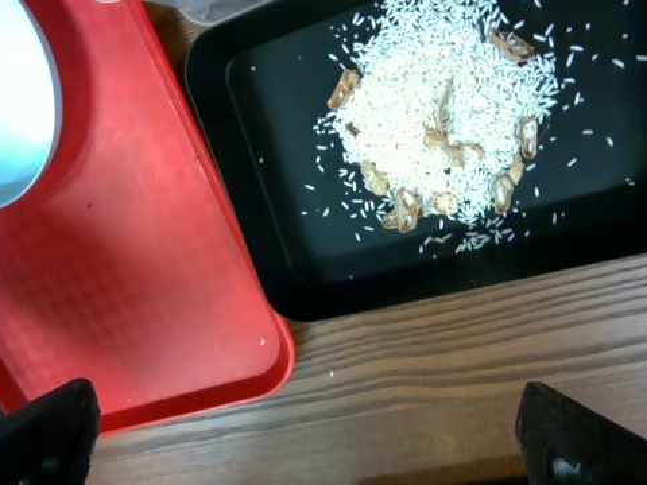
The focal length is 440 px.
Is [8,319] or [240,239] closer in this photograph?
[240,239]

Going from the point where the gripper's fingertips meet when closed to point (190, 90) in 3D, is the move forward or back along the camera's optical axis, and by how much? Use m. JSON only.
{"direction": "forward", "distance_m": 0.156}

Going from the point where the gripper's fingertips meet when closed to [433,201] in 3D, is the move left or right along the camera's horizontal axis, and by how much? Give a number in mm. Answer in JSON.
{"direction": "right", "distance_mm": 74}

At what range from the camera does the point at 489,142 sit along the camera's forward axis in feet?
0.878

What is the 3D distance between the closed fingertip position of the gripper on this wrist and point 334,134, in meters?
0.214

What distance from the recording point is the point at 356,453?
0.361 metres

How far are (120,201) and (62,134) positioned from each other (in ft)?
0.208

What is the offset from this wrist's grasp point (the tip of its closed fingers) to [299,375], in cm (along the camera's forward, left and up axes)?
(25.1, 1.5, -7.0)

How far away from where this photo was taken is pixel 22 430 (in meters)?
0.069

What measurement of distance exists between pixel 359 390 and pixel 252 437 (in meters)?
0.108

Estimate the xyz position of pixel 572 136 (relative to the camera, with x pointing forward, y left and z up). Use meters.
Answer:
(0.261, -0.146, 0.062)

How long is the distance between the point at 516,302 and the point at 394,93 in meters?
0.161

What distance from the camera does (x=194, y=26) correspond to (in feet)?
0.898

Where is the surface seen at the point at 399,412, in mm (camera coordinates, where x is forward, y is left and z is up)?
(342, -59, -133)

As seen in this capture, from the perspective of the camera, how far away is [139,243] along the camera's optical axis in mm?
330

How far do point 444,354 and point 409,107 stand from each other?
176mm

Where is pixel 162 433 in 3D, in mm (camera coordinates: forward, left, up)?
(390, 146, -173)

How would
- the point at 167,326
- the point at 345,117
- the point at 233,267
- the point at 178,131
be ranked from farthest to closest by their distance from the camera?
the point at 167,326 → the point at 233,267 → the point at 178,131 → the point at 345,117

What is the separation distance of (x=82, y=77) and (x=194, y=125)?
93 millimetres

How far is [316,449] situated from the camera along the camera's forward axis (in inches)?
14.42

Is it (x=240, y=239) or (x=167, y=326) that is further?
(x=167, y=326)

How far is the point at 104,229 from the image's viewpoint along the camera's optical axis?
33.1cm

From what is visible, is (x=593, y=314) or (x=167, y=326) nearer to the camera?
(x=593, y=314)

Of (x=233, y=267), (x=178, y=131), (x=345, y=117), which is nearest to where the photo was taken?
(x=345, y=117)

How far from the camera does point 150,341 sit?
358 millimetres

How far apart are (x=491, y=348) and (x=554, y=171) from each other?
128 millimetres

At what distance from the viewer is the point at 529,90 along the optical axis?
10.10 inches
